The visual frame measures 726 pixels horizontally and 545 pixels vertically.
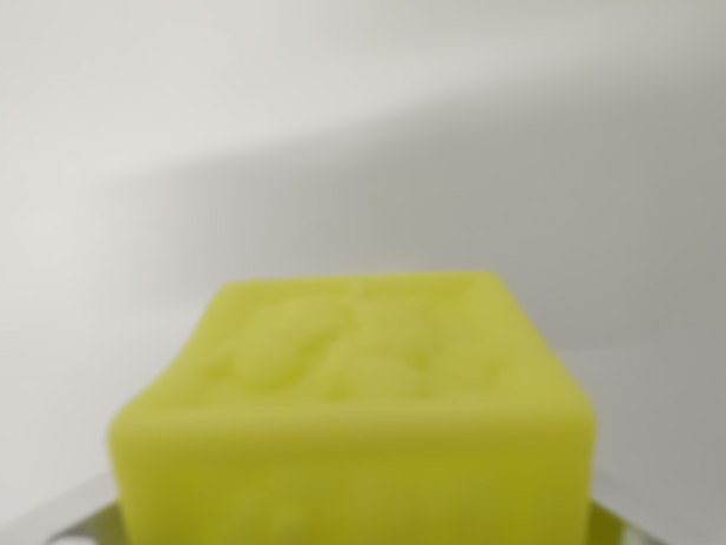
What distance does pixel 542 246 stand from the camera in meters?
0.166

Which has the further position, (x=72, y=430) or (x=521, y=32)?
(x=72, y=430)

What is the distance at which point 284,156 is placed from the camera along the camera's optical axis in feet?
0.526

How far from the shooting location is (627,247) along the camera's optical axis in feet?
0.544

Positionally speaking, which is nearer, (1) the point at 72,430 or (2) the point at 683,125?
(2) the point at 683,125

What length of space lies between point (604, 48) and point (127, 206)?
13.2cm

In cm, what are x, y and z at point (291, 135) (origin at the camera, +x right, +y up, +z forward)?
(-1.9, 3.6, 15.9)

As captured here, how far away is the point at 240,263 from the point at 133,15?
6.8 centimetres

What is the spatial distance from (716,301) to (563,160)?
61 mm

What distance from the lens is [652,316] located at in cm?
17.1

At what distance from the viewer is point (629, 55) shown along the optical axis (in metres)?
0.151

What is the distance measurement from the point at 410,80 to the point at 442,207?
3.4cm

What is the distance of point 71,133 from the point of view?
0.160 m

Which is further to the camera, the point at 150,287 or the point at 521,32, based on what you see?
the point at 150,287

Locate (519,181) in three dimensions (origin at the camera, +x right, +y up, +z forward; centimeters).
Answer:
(4.2, 2.5, 16.1)

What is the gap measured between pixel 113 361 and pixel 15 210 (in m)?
0.050

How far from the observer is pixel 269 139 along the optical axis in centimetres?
15.9

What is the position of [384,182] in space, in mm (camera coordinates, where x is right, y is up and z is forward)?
(6, 25, 162)

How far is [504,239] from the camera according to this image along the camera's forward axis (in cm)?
16.6

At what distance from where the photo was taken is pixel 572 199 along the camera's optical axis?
0.533 ft

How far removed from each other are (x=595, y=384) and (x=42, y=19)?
0.592 feet
